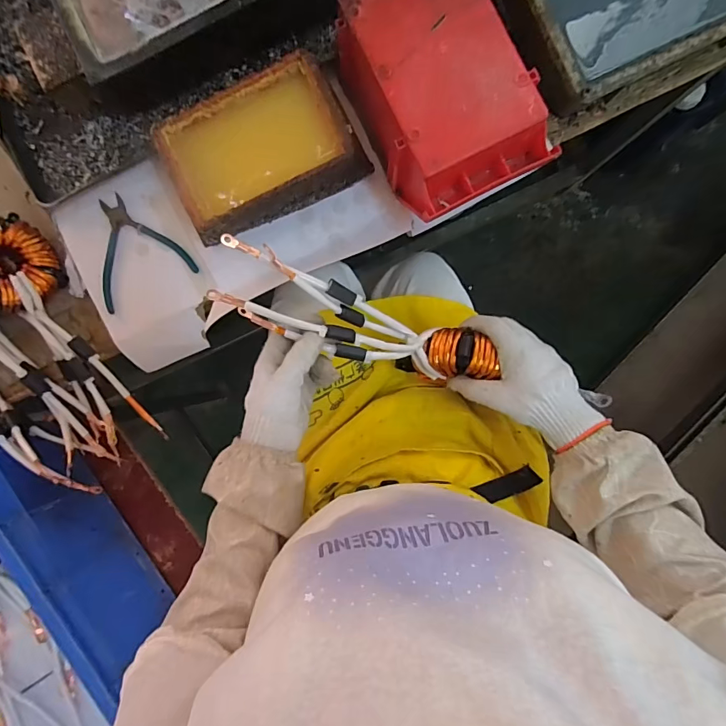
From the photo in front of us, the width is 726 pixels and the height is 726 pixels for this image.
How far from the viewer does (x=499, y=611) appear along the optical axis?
232 mm

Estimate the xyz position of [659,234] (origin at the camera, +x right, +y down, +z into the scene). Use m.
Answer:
(0.872, -0.380, 1.310)

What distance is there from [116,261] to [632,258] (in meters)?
1.358

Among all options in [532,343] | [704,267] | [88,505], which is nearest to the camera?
[532,343]

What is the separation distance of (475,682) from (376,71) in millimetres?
491

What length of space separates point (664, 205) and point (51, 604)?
5.574 ft

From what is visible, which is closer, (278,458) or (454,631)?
(454,631)

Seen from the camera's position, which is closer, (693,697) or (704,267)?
(693,697)

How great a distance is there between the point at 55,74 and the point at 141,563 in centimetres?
66.3

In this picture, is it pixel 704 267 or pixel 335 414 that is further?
pixel 704 267

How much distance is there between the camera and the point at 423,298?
591 millimetres

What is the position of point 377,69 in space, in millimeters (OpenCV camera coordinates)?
(14, -292, 429)

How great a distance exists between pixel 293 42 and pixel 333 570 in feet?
1.969

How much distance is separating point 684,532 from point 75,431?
0.683 m

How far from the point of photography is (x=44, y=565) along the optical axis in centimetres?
51.1

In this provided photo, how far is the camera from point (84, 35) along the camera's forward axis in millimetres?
461

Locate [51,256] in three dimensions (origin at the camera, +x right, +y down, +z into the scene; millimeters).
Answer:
(-412, -141, 557)

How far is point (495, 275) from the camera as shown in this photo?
1.378 metres

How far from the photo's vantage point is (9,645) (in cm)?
66.1

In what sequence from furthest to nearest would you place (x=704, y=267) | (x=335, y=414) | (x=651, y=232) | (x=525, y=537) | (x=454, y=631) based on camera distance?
(x=651, y=232) > (x=704, y=267) > (x=335, y=414) > (x=525, y=537) > (x=454, y=631)

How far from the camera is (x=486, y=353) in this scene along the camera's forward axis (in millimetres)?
452

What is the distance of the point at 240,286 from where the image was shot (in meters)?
0.552

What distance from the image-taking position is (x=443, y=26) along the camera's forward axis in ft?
1.400
